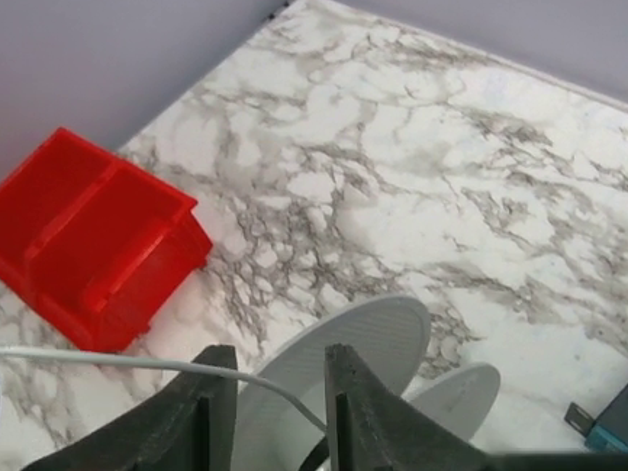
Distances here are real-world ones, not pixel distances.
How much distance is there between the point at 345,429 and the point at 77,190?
65.6cm

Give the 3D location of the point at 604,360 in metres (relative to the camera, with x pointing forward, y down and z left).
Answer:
(0.447, 0.099, -0.230)

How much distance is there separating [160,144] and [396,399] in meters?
0.683

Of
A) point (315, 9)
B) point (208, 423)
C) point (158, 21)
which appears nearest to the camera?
point (208, 423)

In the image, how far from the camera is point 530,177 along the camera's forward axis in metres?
0.564

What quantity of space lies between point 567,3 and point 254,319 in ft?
1.404

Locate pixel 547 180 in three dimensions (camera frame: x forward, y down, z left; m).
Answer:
(0.557, -0.053, -0.225)

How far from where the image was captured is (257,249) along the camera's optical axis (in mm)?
596

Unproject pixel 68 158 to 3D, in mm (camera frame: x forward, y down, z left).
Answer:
(658, -88, 283)

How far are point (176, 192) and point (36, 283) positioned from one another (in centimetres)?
17.3

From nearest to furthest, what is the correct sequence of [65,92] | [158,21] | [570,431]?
[570,431]
[65,92]
[158,21]

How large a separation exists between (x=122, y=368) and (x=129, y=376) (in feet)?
0.041

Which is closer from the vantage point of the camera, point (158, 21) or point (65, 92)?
point (65, 92)

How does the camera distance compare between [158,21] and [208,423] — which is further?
[158,21]

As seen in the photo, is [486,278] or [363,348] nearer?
[363,348]

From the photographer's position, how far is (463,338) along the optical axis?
486mm

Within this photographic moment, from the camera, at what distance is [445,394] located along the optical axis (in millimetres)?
301

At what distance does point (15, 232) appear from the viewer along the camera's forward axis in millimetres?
648

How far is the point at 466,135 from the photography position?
0.615m

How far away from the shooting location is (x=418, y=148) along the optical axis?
62.1 cm

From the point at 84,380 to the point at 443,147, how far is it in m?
0.440

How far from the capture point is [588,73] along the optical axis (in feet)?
1.972

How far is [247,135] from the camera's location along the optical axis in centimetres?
70.0
